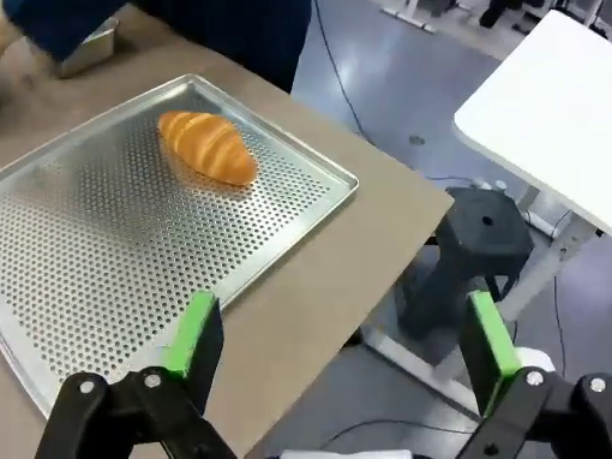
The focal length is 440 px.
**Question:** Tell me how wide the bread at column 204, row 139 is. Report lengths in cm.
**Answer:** 6.6 cm.

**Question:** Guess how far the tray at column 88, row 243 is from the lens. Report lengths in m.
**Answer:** 0.375 m.

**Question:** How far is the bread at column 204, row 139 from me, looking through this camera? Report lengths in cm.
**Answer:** 45.2 cm.

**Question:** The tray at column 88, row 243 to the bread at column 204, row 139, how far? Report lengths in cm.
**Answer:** 16.5 cm.

